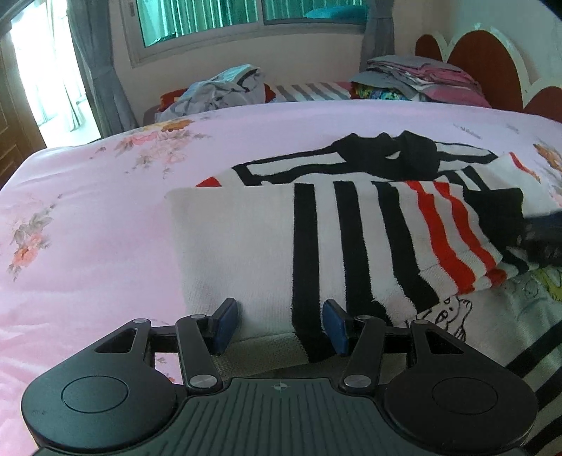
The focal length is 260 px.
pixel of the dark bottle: Can't see any dark bottle.
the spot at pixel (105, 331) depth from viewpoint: 15 cm.
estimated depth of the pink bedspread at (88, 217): 24 cm.
